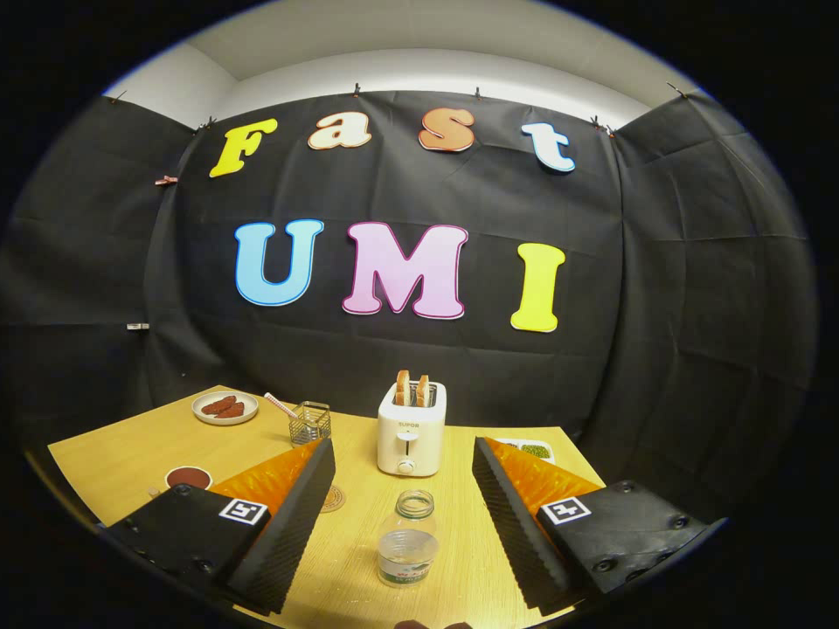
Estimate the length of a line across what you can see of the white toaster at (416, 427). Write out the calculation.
Real size ≈ 11.2 cm
Edges: (378, 425), (443, 430)
Size in the image = √((443 - 378)² + (430 - 425)²) = 65 px
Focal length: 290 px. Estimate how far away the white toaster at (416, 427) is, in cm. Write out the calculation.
Depth = focal length × real size / size in the image = 290 × 11.2 / 65 = 50.0 cm
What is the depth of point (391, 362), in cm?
82.0
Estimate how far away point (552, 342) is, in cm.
78.9
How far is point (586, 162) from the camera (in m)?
0.737
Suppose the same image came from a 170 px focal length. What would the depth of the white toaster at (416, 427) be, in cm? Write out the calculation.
Depth = focal length × real size / size in the image = 170 × 11.2 / 65 = 29.3 cm
